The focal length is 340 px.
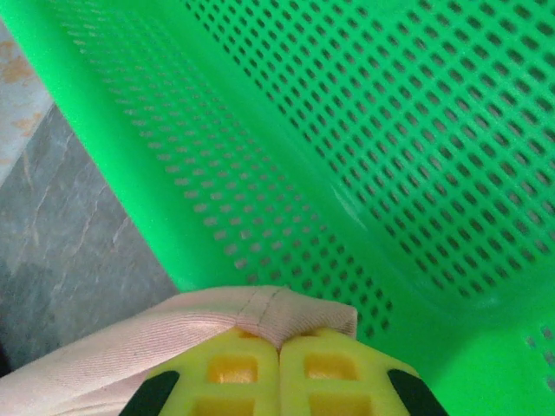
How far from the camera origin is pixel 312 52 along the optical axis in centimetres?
19.0

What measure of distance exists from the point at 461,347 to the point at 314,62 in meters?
0.16

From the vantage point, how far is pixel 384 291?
0.17 m

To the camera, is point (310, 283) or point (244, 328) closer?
point (244, 328)

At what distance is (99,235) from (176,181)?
21.6 centimetres

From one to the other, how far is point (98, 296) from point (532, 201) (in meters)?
0.35

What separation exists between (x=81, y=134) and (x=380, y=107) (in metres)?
0.14

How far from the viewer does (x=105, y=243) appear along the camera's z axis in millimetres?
308

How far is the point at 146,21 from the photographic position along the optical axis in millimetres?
209

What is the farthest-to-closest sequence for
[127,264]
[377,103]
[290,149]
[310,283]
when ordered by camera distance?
[127,264]
[290,149]
[377,103]
[310,283]

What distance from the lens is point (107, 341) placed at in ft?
0.36

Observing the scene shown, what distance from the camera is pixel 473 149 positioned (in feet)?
0.51

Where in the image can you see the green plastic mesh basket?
(390, 130)

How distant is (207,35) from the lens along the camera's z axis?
22.2 cm

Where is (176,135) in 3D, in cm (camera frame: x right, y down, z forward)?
(-4.9, -3.2, 15.8)

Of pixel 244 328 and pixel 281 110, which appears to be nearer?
pixel 244 328

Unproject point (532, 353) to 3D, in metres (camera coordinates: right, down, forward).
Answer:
(0.106, 0.063, 0.142)

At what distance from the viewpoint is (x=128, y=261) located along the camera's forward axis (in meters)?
0.29
